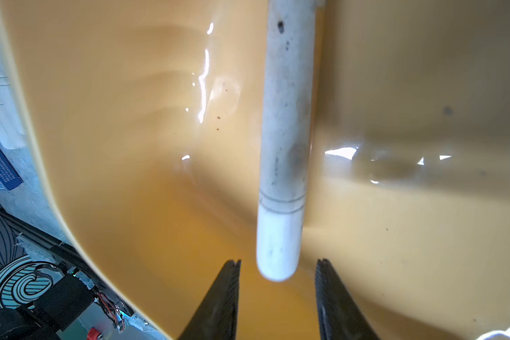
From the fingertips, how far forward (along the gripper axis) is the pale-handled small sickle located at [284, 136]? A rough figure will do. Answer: About 2 centimetres
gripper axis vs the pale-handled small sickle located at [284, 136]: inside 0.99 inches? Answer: No
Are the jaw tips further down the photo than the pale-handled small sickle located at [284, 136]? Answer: Yes
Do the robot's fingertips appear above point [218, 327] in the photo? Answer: Yes
